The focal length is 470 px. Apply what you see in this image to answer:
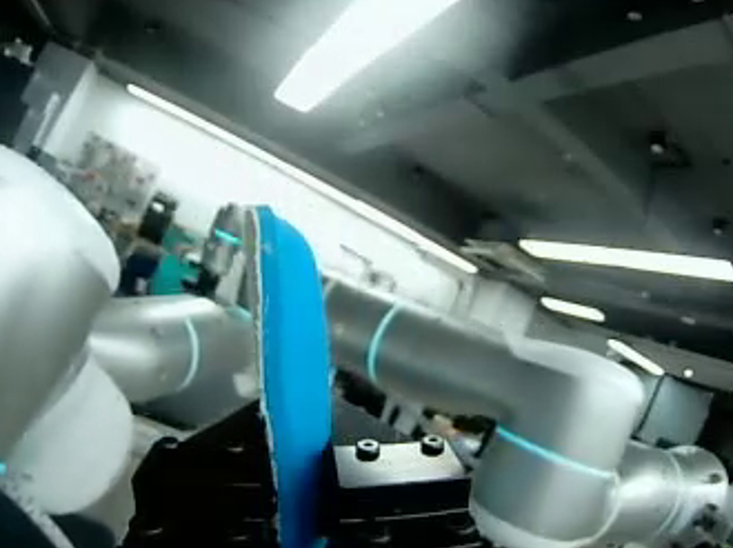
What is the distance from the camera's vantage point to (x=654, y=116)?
2482mm

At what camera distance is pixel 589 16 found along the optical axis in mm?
1981

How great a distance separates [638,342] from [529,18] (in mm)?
4707

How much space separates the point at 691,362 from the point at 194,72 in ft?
23.451

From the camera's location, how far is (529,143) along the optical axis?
3.304 meters

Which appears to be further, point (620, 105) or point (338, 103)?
point (338, 103)

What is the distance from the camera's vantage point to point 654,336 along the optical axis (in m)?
5.188

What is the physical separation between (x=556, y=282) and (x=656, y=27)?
3.973 meters

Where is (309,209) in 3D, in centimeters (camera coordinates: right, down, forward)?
(-58.7, -67.1, 485.3)

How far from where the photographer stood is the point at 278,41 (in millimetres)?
3334

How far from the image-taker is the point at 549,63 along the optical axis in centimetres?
223.1

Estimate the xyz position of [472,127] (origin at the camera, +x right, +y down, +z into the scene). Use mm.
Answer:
(838, -1110, 3452)

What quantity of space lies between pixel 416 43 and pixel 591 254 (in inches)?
101.10

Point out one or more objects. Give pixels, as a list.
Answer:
- insole (292, 531)

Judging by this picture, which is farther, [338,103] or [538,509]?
[338,103]

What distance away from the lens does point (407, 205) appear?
4.788m

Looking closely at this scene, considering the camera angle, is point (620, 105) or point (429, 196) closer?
point (620, 105)

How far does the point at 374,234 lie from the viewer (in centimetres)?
501.8
